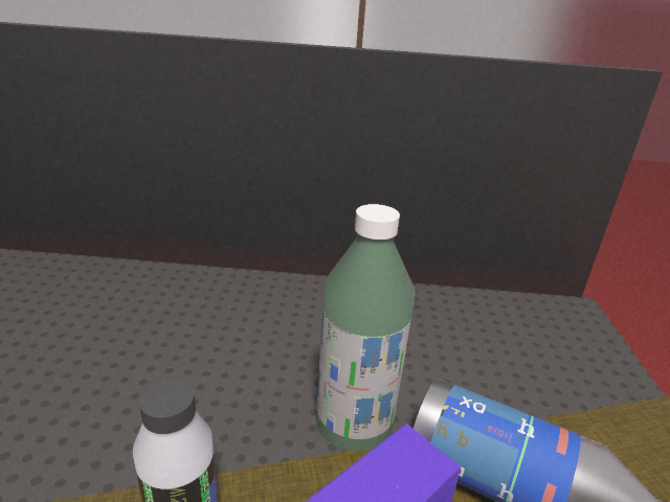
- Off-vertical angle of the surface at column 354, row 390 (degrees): 0°
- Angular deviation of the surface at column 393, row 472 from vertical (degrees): 90°
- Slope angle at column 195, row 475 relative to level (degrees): 90°
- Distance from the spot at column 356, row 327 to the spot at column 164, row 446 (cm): 14.2 centimetres
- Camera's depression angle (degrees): 28°
